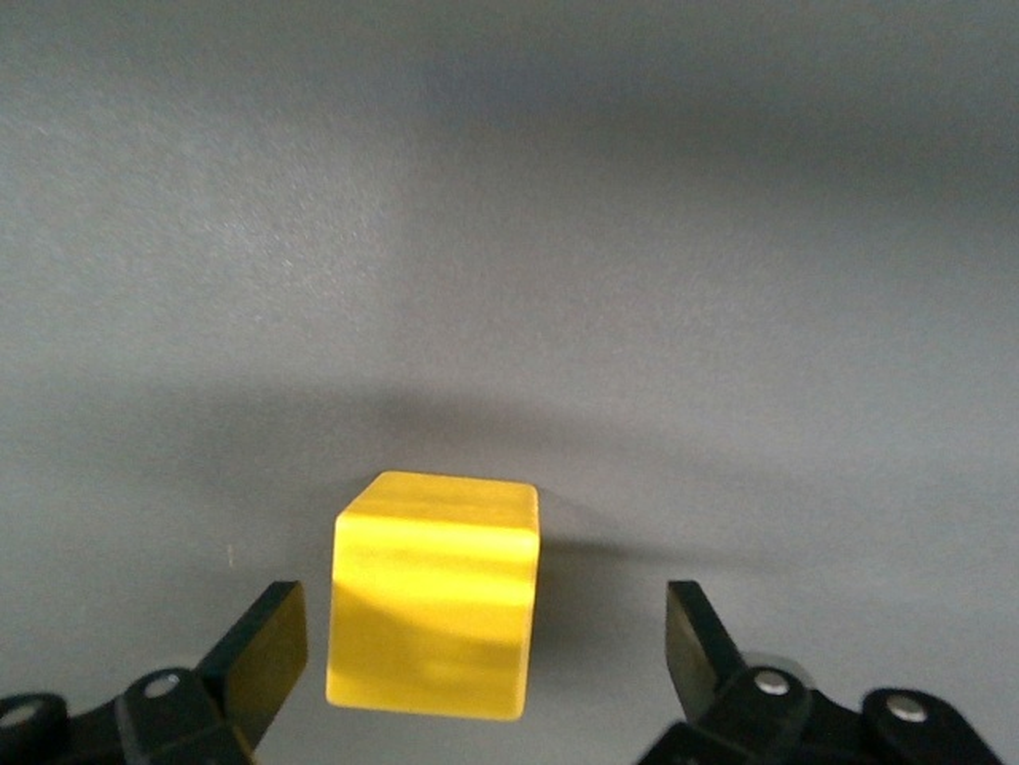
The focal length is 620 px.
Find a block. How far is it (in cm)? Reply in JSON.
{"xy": [432, 593], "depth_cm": 14.6}
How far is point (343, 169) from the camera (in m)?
0.187
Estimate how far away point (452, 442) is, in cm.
19.3
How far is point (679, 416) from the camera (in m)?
0.192
